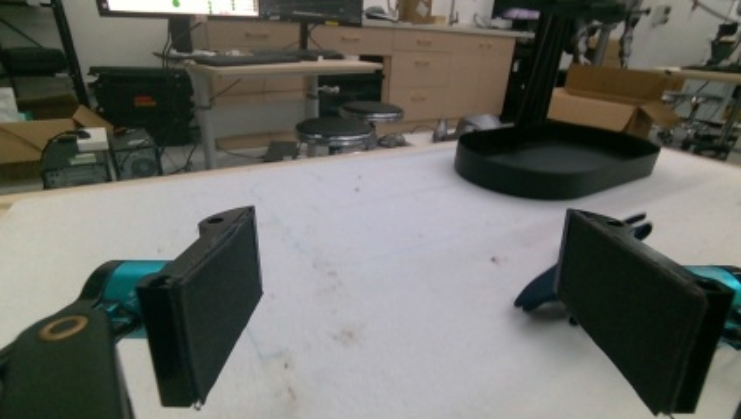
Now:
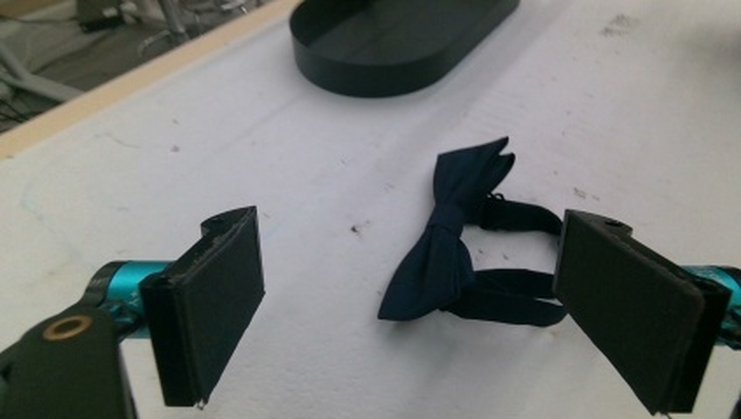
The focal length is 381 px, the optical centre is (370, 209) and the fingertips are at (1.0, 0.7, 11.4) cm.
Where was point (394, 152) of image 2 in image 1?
[530, 227]
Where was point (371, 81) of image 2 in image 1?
[516, 181]
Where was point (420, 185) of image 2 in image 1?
[551, 250]
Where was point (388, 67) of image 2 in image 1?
[534, 173]
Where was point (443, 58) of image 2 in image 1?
[580, 181]
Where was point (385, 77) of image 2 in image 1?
[526, 181]
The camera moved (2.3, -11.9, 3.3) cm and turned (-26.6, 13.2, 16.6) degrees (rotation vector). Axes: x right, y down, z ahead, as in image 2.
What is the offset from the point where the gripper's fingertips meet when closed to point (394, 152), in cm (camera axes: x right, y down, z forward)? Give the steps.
In image 1: (530, 227)
Lens distortion: small
Without the rotation = (530, 227) rotated by (26.6, -13.2, -16.6) degrees = (418, 9)
Parallax in y = 9 - 152 = -143 px
Pixels from centre = 9 - 209 = -200 px
Depth = (focal length * move down - pixels from centre * move ahead) / parallax = (381 * (-11.9) - (-200) * 3.3) / (-143) = (-4533.9 - (-660)) / (-143) = -3873.9 / (-143) = 27.1 cm
Right of the camera = (x - centre x) * depth / focal length = (394 - 370) * 27.1 / 381 = 1.7 cm
Down from the camera = (y - centre y) * depth / focal length = (152 - 209) * 27.1 / 381 = -4.1 cm
From the fingertips = (right, down, depth) - fingertips = (1.7, -4.1, 27.1) - (1.0, 0.7, 11.4) = (0.7, -4.8, 15.7) cm
Between the fingers? no
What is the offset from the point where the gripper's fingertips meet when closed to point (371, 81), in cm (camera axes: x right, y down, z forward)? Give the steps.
In image 1: (516, 181)
Lens distortion: small
Without the rotation = (516, 181) rotated by (26.6, -13.2, -16.6) degrees = (395, -44)
Parallax in y = -44 - 81 = -125 px
Pixels from centre = -44 - 209 = -253 px
Depth = (focal length * move down - pixels from centre * move ahead) / parallax = (381 * (-11.9) - (-253) * 3.3) / (-125) = (-4533.9 - (-834.9)) / (-125) = -3699 / (-125) = 29.6 cm
Right of the camera = (x - centre x) * depth / focal length = (371 - 370) * 29.6 / 381 = 0.1 cm
Down from the camera = (y - centre y) * depth / focal length = (81 - 209) * 29.6 / 381 = -9.9 cm
From the fingertips = (right, down, depth) - fingertips = (0.1, -9.9, 29.6) - (1.0, 0.7, 11.4) = (-0.9, -10.6, 18.2) cm
Between the fingers? no
